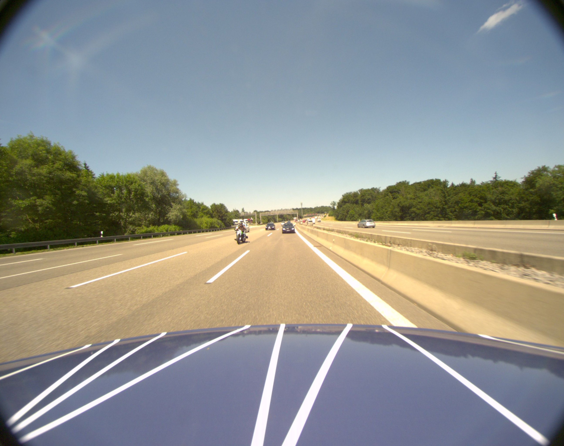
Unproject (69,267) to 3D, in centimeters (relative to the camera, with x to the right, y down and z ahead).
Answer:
(-925, 183, 857)

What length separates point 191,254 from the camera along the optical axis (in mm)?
11113

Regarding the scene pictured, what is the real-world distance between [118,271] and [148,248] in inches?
325

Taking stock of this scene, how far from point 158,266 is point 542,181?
321 feet

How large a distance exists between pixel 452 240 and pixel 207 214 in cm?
7449

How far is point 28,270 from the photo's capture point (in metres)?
8.35

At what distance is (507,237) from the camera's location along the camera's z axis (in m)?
13.4

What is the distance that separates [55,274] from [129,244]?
531 inches

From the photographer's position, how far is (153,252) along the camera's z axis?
1262 centimetres

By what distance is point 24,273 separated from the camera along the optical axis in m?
7.85

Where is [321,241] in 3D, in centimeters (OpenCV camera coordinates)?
(253, 106, 1289)

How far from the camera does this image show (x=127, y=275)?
22.2 feet

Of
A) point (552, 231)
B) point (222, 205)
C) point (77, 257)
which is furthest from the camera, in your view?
point (222, 205)

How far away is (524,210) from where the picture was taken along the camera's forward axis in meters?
69.0

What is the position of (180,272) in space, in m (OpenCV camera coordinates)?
(-3.67, 1.68, 7.07)

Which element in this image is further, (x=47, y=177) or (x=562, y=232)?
(x=47, y=177)

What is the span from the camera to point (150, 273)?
6965mm

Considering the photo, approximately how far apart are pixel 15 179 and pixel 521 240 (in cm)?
3911

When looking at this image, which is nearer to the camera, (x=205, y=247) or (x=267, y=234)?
(x=205, y=247)

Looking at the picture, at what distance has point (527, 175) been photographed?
2689 inches

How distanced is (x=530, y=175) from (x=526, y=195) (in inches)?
273

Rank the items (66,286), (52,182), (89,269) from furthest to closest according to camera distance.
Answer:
(52,182) > (89,269) > (66,286)
